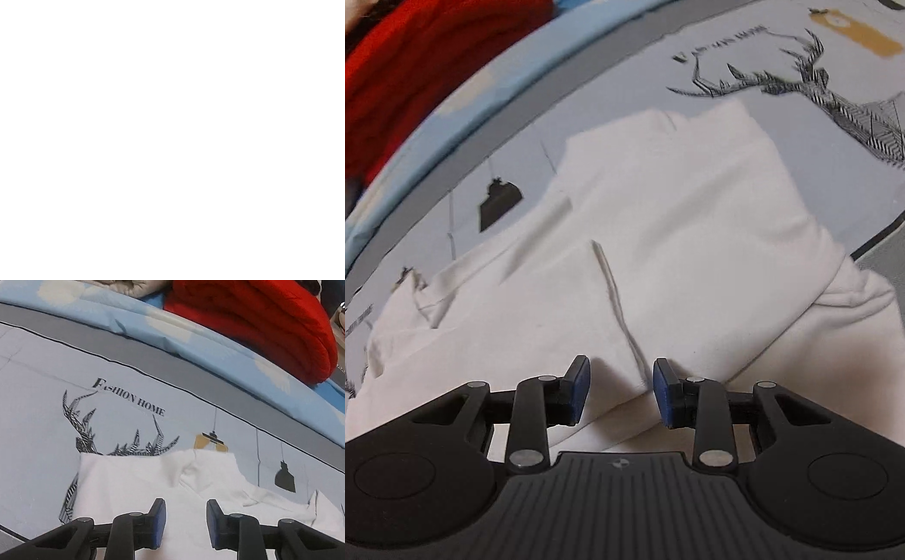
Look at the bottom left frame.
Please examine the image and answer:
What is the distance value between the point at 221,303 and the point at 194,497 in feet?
1.649

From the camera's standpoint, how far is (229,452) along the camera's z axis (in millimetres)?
384

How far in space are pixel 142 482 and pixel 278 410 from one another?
390 mm

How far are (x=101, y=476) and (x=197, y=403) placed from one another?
0.221 meters

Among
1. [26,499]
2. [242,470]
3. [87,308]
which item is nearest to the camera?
[26,499]

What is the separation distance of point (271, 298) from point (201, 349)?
9.22 inches

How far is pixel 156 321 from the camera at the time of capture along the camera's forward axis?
0.509 m

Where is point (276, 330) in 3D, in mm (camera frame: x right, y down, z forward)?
(279, -256, 574)

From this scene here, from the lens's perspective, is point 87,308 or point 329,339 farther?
point 329,339

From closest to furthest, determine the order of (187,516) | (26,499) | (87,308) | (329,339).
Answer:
1. (26,499)
2. (187,516)
3. (87,308)
4. (329,339)

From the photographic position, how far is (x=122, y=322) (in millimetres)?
461

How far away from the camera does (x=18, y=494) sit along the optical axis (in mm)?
224

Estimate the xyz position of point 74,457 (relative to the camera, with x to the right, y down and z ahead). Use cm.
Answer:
(-12.5, 4.5, 28.1)

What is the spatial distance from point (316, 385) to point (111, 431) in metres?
0.736

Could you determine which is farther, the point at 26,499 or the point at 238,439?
the point at 238,439

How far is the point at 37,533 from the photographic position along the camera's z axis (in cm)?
20.9

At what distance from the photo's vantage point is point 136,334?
1.534 ft

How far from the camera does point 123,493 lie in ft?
0.910

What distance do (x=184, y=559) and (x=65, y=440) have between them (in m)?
0.215

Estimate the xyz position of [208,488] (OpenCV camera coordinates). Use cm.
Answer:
(5.0, 9.6, 31.9)

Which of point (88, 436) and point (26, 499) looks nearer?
point (26, 499)

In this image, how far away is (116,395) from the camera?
365mm

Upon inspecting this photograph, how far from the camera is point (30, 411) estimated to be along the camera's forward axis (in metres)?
0.293
